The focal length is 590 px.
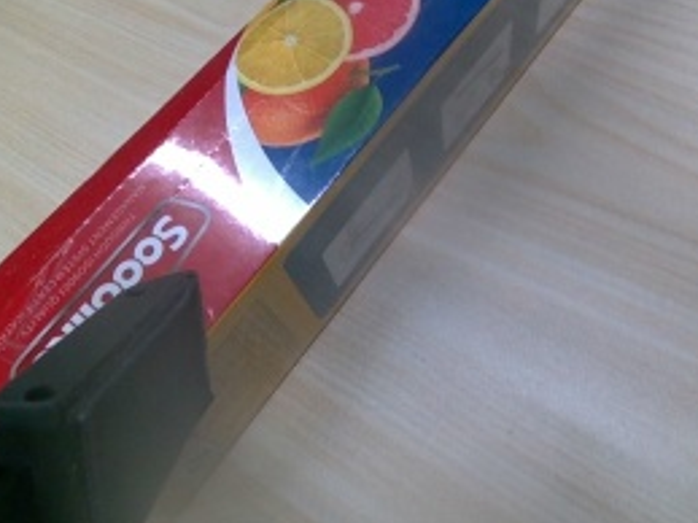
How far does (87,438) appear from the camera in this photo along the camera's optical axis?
0.06 meters

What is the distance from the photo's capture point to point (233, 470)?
6.23 inches

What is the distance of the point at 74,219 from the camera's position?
13.4cm

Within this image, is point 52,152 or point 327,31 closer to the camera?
point 327,31

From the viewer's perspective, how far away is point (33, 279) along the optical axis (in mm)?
130

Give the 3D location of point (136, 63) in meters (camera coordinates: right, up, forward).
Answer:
(-0.080, 0.075, 0.228)

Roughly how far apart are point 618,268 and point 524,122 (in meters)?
0.06

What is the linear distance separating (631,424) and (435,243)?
0.07 metres

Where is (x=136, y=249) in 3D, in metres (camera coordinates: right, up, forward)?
(-0.045, 0.003, 0.129)

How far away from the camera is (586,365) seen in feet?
0.50

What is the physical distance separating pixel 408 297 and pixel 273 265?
0.06 m

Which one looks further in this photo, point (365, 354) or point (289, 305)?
point (365, 354)

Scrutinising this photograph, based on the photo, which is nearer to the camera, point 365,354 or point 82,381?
point 82,381

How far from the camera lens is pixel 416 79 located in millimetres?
136

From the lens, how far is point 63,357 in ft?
0.23

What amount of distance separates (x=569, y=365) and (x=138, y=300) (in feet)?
0.37

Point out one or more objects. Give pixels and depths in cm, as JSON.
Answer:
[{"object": "box", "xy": [292, 128], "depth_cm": 13.5}]

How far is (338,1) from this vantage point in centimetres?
14.7
